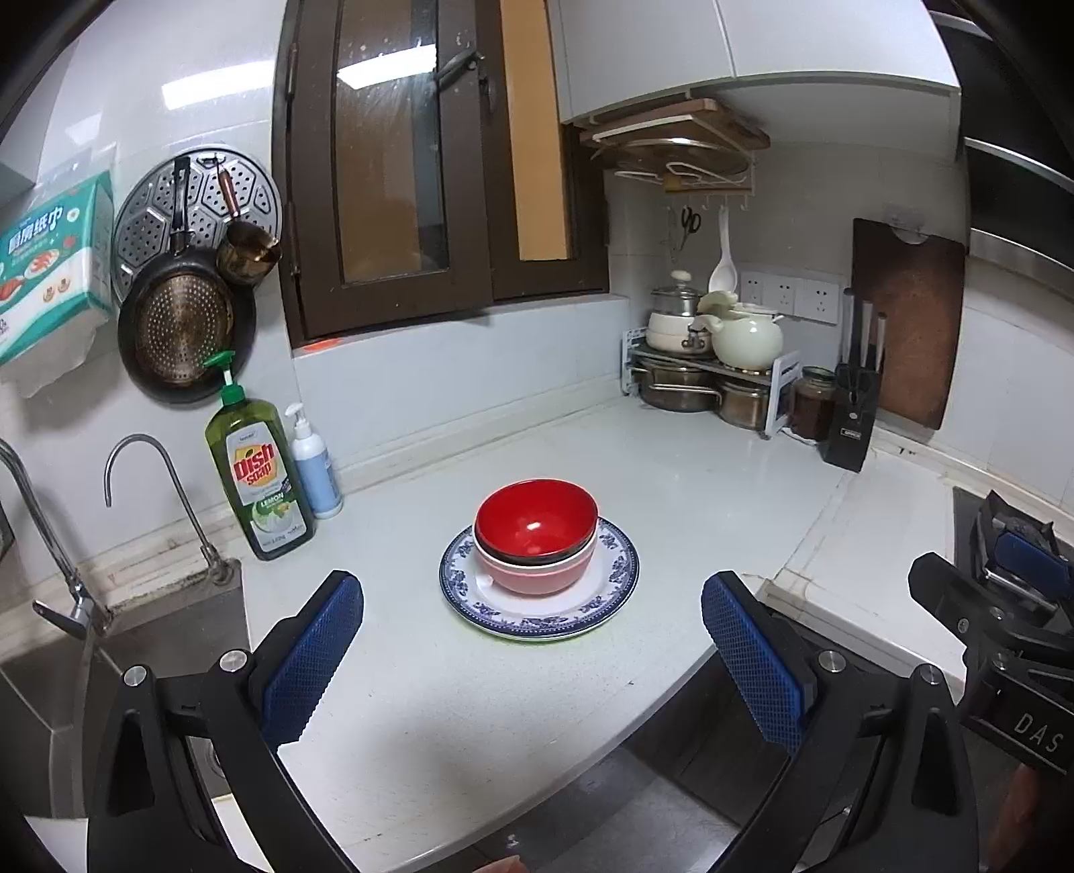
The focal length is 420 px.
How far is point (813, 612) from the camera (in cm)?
36.3
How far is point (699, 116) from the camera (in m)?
0.471
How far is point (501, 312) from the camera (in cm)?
74.9
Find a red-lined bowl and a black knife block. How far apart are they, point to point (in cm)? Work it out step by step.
Red-lined bowl: at (535, 522), depth ≈ 45.4 cm
Black knife block: at (856, 383), depth ≈ 52.2 cm
Gap in the image plane ≈ 56.5 cm
Depth gap = 52.2 - 45.4 = 6.8 cm
Total distance = √(gap in the image plane² + depth gap²) = √(56.5² + 6.8²) = 56.9 cm
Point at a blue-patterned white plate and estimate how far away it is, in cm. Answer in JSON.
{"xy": [595, 598], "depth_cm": 39.8}
